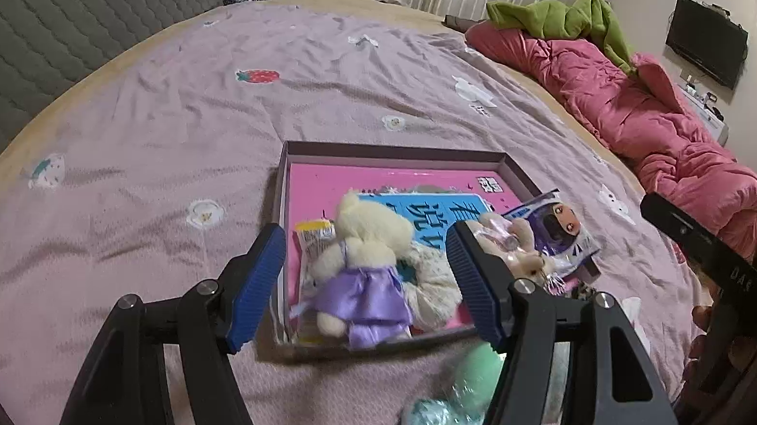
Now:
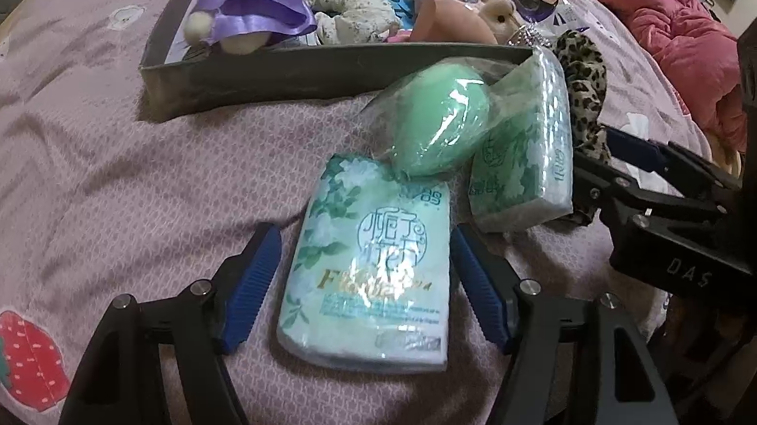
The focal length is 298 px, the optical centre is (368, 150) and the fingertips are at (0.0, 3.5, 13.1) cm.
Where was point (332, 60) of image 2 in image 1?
[419, 343]
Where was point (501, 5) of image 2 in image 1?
[534, 261]
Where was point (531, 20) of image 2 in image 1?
[555, 252]
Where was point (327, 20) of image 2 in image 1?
[410, 294]
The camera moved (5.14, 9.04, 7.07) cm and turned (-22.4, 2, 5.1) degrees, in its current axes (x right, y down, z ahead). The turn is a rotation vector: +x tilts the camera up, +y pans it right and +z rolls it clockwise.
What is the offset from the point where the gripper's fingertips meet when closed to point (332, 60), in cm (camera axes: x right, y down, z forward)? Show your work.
Same point in image 1: (419, 343)
Lens distortion: too large to triangulate
Depth ≈ 12.8 cm
Right of the camera = (x - centre x) * depth / focal length = (332 - 368) * 12.8 / 298 = -1.5 cm
Down from the camera = (y - centre y) * depth / focal length = (60 - 150) * 12.8 / 298 = -3.9 cm
From the fingertips = (right, down, depth) - fingertips = (-1.5, -3.9, 12.8) - (0.0, 3.5, 13.1) = (-1.5, -7.4, -0.3) cm
Between the fingers? no
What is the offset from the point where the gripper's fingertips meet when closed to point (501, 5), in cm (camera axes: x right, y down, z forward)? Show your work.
Same point in image 1: (534, 261)
Lens distortion: too large to triangulate
Depth ≈ 16.5 cm
Right of the camera ≈ 8.7 cm
Down from the camera ≈ -9.5 cm
From the fingertips = (right, down, depth) - fingertips = (8.7, -9.5, 16.5) - (0.0, 3.5, 13.1) = (8.7, -13.0, 3.4) cm
Between the fingers? no
